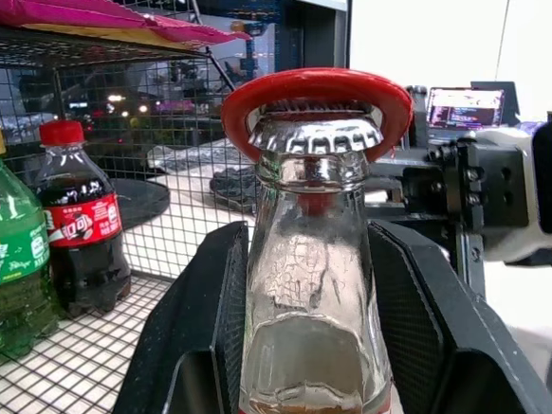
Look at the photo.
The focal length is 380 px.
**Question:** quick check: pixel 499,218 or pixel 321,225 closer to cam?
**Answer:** Pixel 321,225, I think.

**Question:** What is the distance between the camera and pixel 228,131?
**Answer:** Roughly 9.7 centimeters.

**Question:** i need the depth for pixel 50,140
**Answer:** 27.4 centimeters or so.

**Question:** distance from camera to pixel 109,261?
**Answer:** About 30.6 centimeters.

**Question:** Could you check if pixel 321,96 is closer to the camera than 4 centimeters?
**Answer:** no

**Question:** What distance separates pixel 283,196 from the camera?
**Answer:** Roughly 9.0 centimeters.

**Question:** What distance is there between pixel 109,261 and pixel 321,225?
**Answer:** I get 26.5 centimeters.

